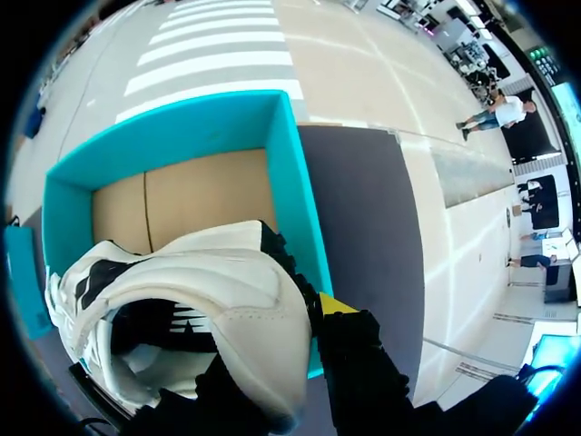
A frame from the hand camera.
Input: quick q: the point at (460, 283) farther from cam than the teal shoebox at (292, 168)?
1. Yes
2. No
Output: 1.
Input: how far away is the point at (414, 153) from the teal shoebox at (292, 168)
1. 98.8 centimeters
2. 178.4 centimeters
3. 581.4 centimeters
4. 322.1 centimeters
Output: 2.
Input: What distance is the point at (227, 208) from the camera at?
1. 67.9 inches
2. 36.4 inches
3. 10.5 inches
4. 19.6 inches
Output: 3.
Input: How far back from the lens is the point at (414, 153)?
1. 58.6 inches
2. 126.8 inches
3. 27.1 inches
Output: 1.
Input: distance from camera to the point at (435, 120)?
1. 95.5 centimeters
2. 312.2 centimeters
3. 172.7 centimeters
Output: 3.
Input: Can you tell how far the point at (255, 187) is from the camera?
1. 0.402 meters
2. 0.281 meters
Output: 2.
